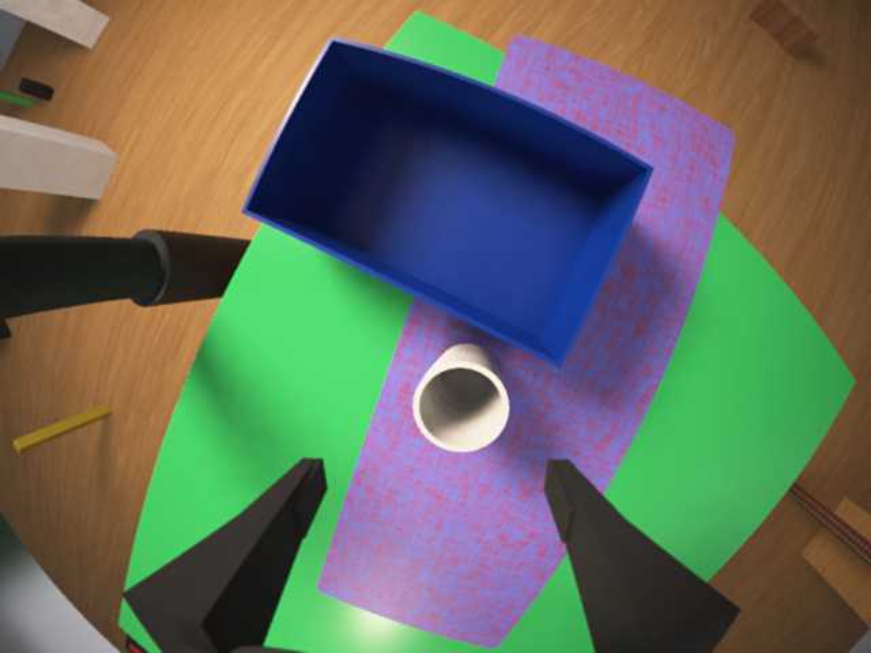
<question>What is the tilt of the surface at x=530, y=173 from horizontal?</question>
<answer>about 0°</answer>
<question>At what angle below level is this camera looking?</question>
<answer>about 80°</answer>
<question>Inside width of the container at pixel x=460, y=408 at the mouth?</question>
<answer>about 6 cm</answer>
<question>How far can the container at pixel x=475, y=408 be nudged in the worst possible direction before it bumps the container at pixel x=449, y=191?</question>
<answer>about 2 cm</answer>
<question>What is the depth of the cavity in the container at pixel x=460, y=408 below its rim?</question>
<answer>about 9 cm</answer>
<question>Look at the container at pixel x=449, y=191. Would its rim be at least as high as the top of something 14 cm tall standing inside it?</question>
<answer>no</answer>
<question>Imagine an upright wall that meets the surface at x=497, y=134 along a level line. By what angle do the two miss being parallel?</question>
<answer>about 1°</answer>
